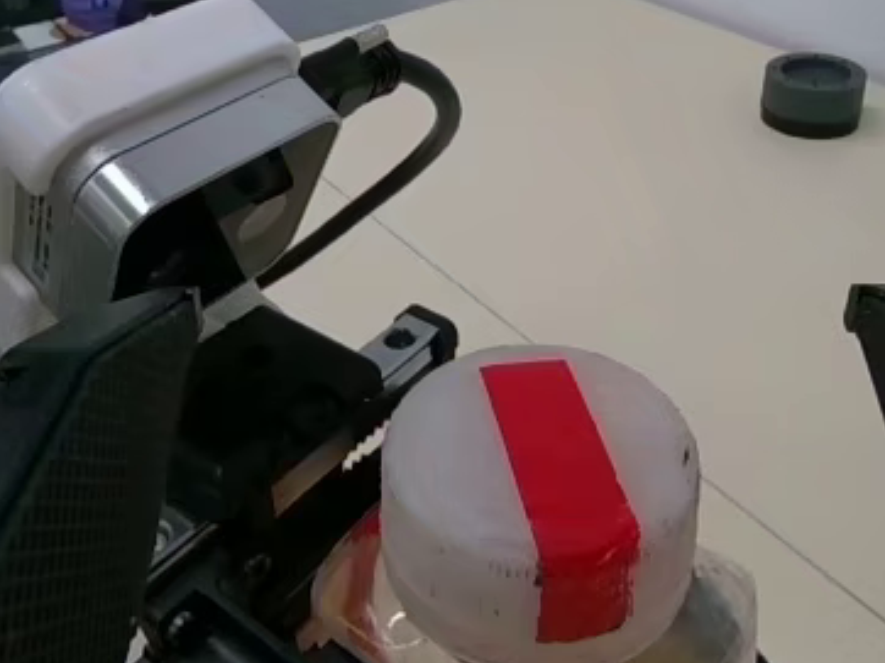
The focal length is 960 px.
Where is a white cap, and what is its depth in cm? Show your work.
Pixel: (541, 483)
Edges: (382, 514), (695, 514)
Size in the image = 695 − 382 = 313 px
Actual size ≈ 3.9 cm
Distance from the camera = focal length × actual size / size in the image = 960 × 3.9 / 313 = 12.0 cm
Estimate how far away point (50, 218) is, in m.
0.14
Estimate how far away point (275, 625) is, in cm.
14.7
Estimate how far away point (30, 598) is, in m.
0.06
